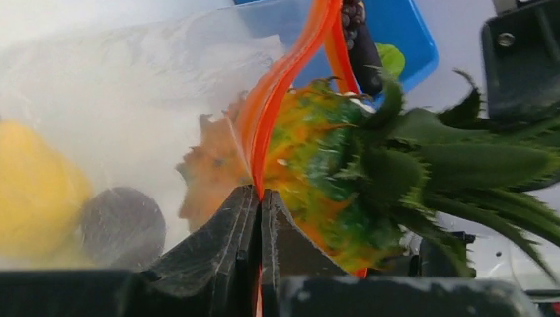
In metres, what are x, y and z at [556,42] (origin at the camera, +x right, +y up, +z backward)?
(0.116, 0.048, -0.178)

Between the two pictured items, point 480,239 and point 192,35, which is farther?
point 480,239

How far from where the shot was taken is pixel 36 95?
36.8 centimetres

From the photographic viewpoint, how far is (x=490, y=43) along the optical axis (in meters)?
0.185

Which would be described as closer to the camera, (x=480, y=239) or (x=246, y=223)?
(x=246, y=223)

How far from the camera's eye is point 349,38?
612 mm

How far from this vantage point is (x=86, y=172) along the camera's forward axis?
0.354 meters

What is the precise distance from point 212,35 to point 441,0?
0.467m

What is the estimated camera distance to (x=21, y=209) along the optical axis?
324 mm

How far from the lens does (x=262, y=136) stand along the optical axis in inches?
5.94

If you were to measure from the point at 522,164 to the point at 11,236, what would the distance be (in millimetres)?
337

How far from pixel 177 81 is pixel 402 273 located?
0.403m

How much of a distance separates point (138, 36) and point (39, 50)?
95 millimetres

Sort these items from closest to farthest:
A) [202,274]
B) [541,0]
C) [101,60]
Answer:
[202,274] < [541,0] < [101,60]

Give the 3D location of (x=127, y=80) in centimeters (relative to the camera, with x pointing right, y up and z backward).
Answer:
(-14.3, 7.4, -40.0)

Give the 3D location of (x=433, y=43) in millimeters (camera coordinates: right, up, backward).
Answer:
(257, 192, -716)

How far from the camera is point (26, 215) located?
324mm

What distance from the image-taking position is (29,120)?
356 mm

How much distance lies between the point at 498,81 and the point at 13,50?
1.262 ft

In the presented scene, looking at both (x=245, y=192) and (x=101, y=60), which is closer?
(x=245, y=192)

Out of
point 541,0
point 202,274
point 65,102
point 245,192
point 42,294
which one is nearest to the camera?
point 42,294

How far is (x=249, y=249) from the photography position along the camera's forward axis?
103mm

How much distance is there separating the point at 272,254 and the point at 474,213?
0.099 metres
